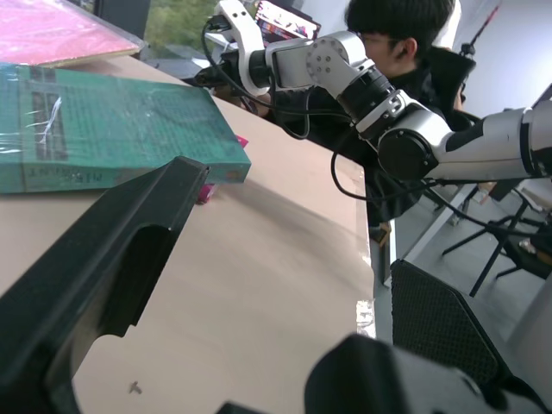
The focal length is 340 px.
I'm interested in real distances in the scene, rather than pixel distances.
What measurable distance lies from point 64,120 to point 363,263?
0.36 m

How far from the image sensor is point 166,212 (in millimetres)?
66

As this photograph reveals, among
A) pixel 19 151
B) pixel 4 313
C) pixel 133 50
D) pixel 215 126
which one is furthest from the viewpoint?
pixel 133 50

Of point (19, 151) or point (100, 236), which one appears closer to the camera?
point (100, 236)

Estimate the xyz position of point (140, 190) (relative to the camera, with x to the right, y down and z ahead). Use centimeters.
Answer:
(-2.9, -0.4, 7.3)

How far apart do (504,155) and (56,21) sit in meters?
0.66

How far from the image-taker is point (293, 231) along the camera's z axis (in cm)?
41.4

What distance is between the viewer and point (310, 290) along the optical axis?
1.132ft

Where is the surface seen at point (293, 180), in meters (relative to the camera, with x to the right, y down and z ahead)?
(0.027, -0.042, 0.515)

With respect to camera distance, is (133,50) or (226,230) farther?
(133,50)

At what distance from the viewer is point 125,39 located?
1.910 ft

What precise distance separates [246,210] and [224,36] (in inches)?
9.13

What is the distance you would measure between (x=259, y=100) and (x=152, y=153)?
175mm

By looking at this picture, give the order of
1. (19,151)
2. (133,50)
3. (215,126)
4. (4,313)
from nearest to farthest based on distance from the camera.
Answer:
1. (4,313)
2. (19,151)
3. (215,126)
4. (133,50)

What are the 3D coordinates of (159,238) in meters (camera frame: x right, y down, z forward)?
(-0.022, 0.006, 0.064)

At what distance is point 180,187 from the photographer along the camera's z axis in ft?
0.24

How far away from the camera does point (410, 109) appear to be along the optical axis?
1.232 ft

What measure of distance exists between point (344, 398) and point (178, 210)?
0.145 ft

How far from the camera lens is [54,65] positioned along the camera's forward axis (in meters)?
0.45

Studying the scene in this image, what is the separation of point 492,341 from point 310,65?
0.38m

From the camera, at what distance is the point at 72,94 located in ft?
1.20

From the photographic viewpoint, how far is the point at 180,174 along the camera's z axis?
0.258 feet
